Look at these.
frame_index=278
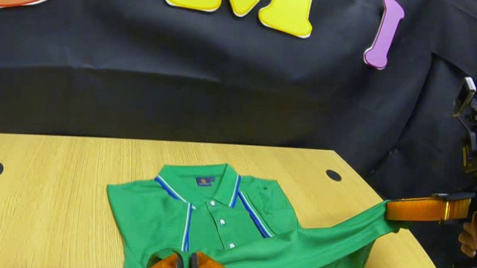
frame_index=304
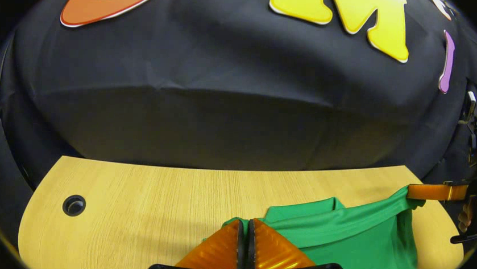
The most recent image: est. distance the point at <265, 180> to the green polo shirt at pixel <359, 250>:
22.7 cm
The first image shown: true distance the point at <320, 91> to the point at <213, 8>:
34.9 cm
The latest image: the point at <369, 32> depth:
22.2 cm
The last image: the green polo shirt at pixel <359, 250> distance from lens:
18.2 cm
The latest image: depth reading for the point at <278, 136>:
31.8 cm
